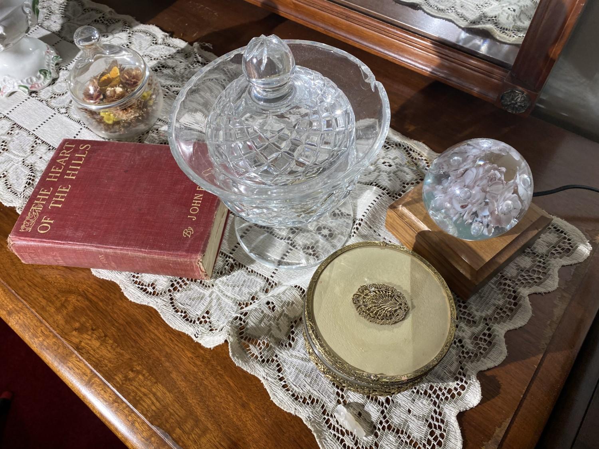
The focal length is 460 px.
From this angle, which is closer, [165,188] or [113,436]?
[165,188]

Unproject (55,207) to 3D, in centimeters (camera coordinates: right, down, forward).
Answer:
(-25, -2, 47)

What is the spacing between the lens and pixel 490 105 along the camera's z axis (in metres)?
0.59

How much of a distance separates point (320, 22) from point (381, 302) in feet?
1.40

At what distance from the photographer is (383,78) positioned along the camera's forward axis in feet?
2.07

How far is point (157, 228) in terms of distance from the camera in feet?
1.49

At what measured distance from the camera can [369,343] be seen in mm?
378

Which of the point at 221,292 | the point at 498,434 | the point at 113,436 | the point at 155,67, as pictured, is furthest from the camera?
the point at 113,436

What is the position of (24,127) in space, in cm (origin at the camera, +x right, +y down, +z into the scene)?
(-37, -13, 61)

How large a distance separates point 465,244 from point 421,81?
286 mm

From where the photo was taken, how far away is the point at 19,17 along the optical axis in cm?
59

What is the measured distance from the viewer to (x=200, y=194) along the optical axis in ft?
1.56

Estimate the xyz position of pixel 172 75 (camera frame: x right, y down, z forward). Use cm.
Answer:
(-18, -21, 65)

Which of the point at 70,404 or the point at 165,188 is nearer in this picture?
the point at 165,188

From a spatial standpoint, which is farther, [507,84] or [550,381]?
[507,84]

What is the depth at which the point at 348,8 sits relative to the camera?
1.95 ft

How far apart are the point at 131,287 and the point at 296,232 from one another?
19cm

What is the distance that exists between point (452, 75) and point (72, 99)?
46 cm

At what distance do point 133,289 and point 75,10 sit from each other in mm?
525

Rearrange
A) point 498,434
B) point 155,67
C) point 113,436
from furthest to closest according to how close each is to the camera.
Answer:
point 113,436 → point 155,67 → point 498,434

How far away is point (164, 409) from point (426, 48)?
0.50 metres

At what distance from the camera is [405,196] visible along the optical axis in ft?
1.55

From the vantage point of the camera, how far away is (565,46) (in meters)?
0.53
